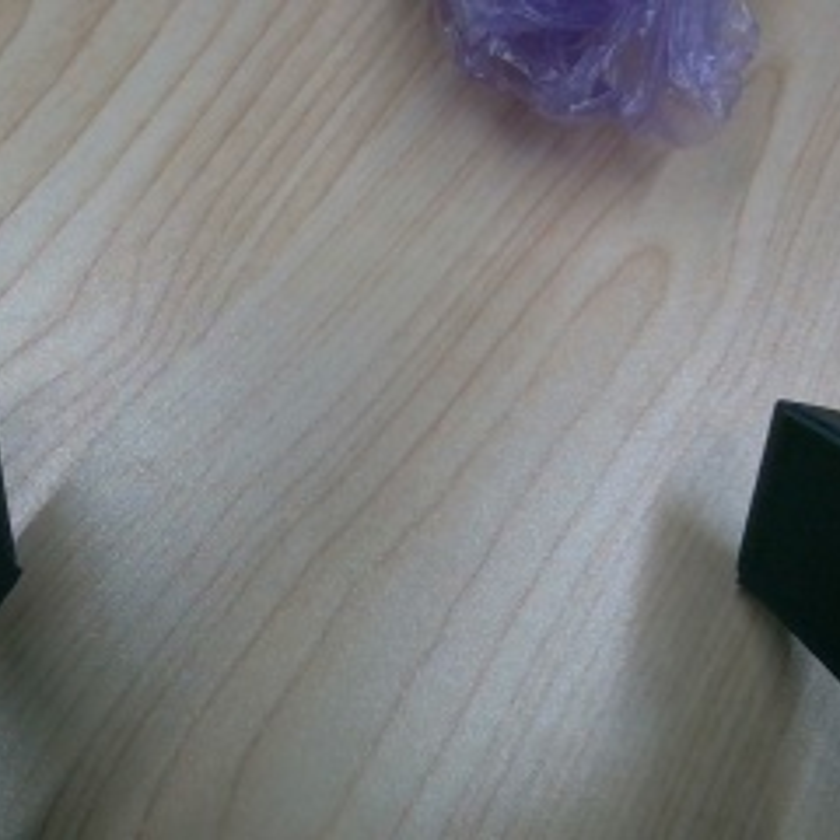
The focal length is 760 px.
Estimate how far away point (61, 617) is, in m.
0.10
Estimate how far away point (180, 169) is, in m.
0.12
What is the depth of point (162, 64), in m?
0.13
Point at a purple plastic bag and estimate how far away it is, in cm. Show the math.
Position in the image: (638, 61)
Opposite edges: (467, 71), (743, 71)
Size in pixels = 743 − 467 = 276 px
Physical size ≈ 4.4 cm
Depth = focal length × physical size ÷ size in pixels = 760 × 4.4 ÷ 276 = 12.1 cm
